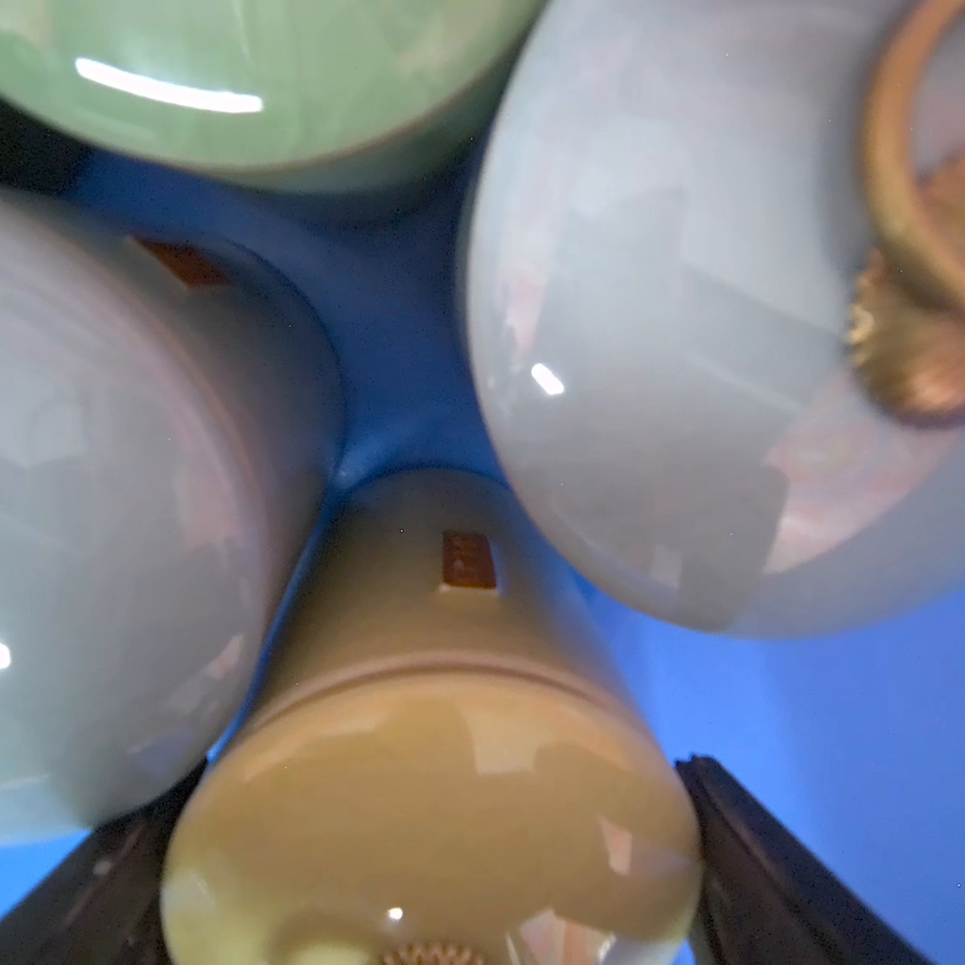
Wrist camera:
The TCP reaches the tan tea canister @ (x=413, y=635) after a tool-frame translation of 6 millimeters left, 35 millimeters up and 3 millimeters back.
